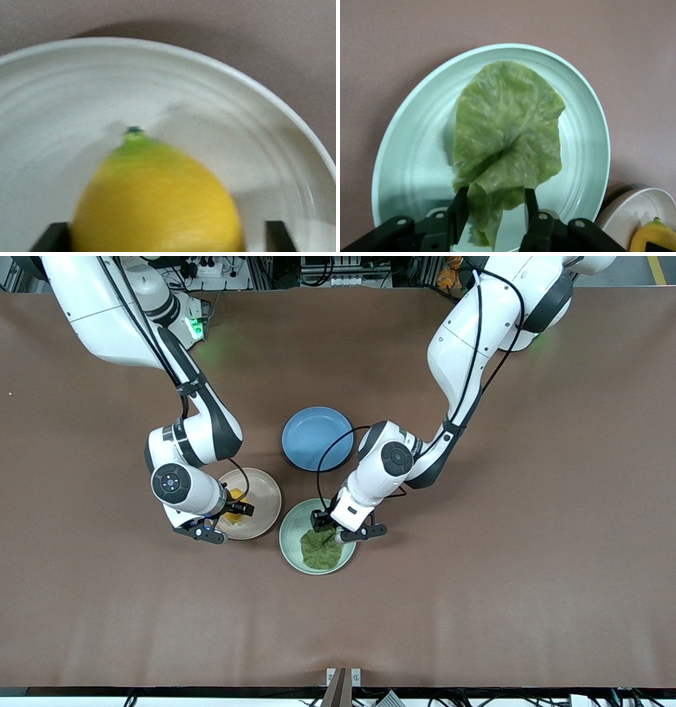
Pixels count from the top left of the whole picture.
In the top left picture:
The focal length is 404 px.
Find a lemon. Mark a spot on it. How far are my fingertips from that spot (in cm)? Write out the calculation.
Where the fingertips would meet: at (168, 233), depth ≈ 16.4 cm
Lemon: at (160, 234), depth ≈ 12.4 cm
Forward = object depth − fingertip depth = 12.4 − 16.4 = -4.0 cm
Right of the fingertips ≈ 0.0 cm
Down from the fingertips ≈ -1.4 cm
Total distance = √(forward² + right² + down²) = √((-4.0)² + 0.0² + (-1.4)²) = 4.2 cm
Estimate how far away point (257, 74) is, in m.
0.173
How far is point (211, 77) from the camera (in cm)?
15.6
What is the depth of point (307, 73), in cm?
17.3
